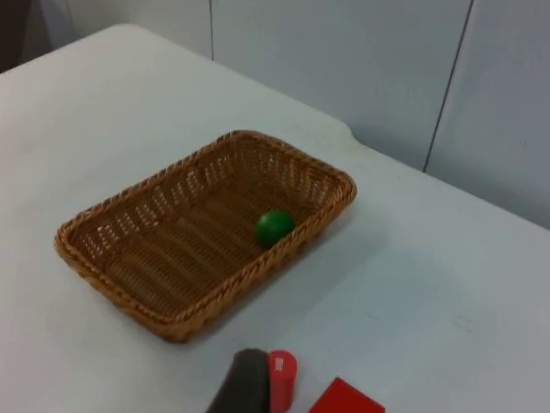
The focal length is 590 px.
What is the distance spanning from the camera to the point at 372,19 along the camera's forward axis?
2.496ft

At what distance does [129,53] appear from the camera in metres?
1.000

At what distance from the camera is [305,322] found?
1.958 feet

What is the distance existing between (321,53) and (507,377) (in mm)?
495

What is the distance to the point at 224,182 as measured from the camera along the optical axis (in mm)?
739

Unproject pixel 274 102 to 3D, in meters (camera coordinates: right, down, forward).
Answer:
(-0.002, -0.159, 0.908)

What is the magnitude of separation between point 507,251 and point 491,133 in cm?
15.3

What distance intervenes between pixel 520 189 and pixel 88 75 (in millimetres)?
658

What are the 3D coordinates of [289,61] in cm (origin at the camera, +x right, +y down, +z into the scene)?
(2.1, -21.5, 88.6)

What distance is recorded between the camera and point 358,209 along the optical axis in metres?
0.731

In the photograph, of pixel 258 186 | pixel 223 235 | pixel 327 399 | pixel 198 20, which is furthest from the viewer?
pixel 198 20

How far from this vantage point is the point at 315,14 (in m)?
0.812

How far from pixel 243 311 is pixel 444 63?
0.391m

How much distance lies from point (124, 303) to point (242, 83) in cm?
51.6

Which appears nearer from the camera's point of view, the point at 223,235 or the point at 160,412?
the point at 160,412

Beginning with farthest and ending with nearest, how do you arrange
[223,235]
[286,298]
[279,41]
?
[279,41], [223,235], [286,298]

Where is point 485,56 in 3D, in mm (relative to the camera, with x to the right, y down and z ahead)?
(241, -172, 696)

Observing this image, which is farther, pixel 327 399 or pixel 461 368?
pixel 461 368

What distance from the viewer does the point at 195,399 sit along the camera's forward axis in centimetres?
52.6

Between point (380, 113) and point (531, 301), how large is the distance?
1.081ft

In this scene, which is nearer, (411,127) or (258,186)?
(258,186)

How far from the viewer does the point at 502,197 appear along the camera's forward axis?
30.81 inches

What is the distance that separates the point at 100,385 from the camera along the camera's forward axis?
1.750 ft
